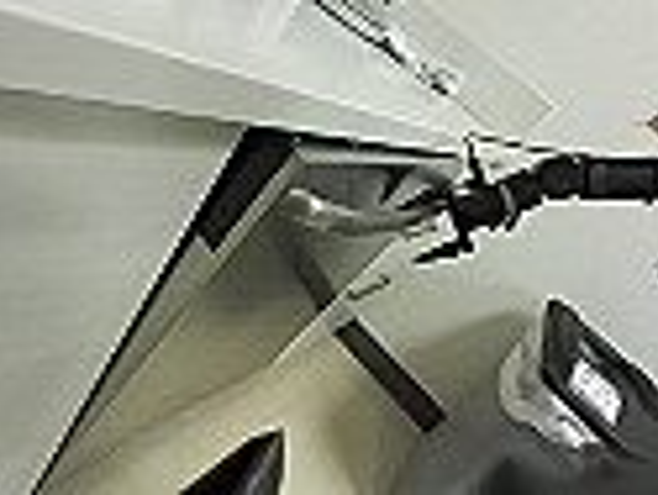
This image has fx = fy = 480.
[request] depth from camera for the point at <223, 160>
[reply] approx. 1.4 feet
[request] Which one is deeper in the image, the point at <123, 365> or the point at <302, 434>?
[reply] the point at <302, 434>
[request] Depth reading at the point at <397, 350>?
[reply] approx. 5.6 feet
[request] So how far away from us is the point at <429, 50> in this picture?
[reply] approx. 4.8 feet
